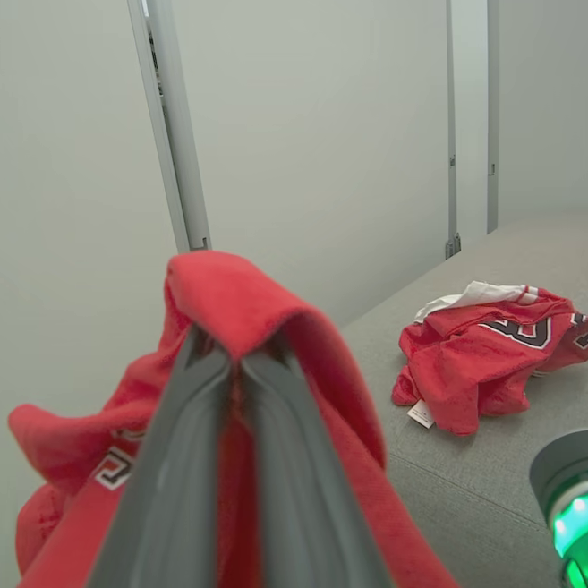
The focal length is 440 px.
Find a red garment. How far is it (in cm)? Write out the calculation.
Pixel: (491, 336)
Opposite edges: (445, 297), (525, 395)
Apparent size = √((525 − 445)² + (395 − 297)²) = 127 px
Physical size ≈ 13.0 cm
Depth = focal length × physical size / apparent size = 440 × 13.0 / 127 = 45.0 cm
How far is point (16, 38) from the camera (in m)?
0.544
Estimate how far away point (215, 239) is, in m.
0.812
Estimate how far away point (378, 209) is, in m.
1.178
